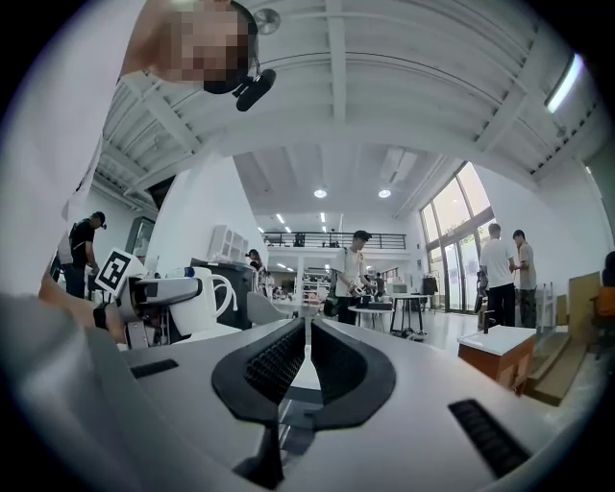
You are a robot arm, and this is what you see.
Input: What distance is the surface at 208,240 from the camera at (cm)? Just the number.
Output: 235.8
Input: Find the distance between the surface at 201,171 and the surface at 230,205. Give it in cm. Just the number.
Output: 182.5
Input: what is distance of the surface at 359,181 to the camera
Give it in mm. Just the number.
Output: 5706
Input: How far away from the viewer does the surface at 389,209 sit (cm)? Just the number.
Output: 670.3
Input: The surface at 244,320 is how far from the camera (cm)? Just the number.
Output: 127.7
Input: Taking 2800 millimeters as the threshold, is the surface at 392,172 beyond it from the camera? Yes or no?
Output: Yes
